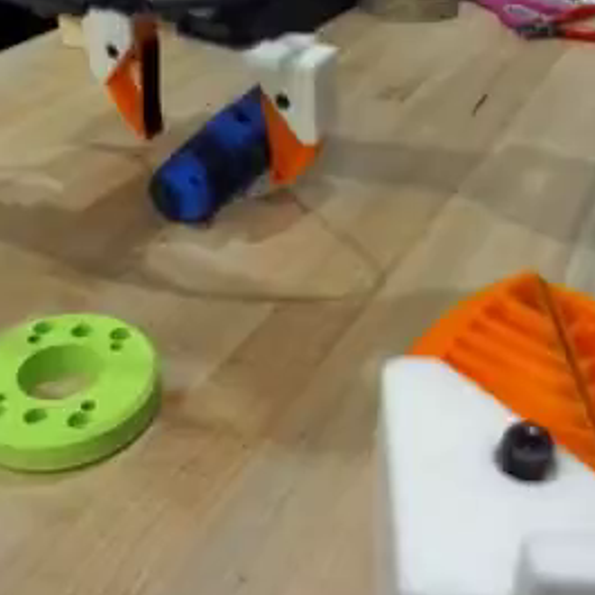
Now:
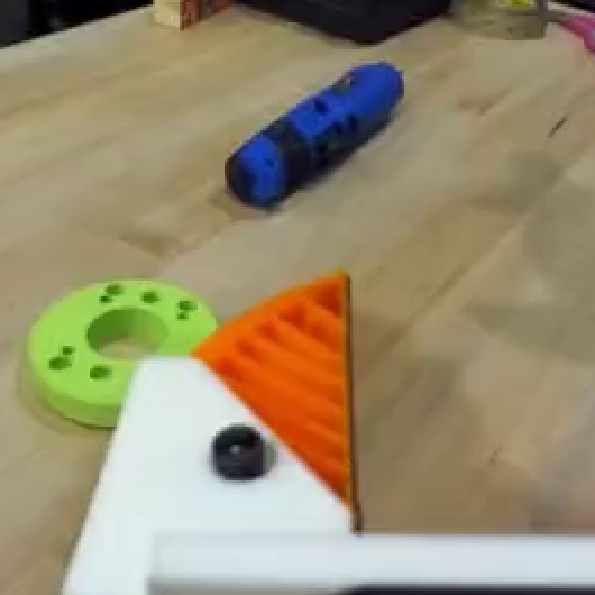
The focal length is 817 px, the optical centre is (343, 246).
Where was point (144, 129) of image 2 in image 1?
[62, 157]
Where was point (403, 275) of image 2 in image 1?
[338, 273]
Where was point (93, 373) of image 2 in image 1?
[27, 418]
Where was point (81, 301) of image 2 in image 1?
[9, 345]
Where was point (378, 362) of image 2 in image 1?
[321, 366]
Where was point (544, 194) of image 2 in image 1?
[472, 174]
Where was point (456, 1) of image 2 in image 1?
out of view
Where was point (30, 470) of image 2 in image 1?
out of view
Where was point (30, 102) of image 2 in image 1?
out of view
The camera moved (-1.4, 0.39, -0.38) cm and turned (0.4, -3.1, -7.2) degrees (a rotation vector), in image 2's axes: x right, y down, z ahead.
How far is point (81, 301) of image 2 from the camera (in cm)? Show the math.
Match in image 1: (9, 345)
Lens distortion: small
Corrected for the turn = (9, 345) rotated by (-0.4, 3.1, 7.2) degrees = (49, 310)
Disparity in x = 49 − 81 = -32 px
Pixels from centre = 49 − 343 = -294 px
Depth = (focal length × move right − pixels from centre × move ahead) / disparity = (817 × (-1.4) − (-294) × (-0.38)) / (-32) = (-1143.8 − 111.72) / (-32) = -1255.52 / (-32) = 39.2 cm
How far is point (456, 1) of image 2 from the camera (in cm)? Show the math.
Match in image 1: out of view, so can't triangulate
Estimated depth ≈ 88.9 cm
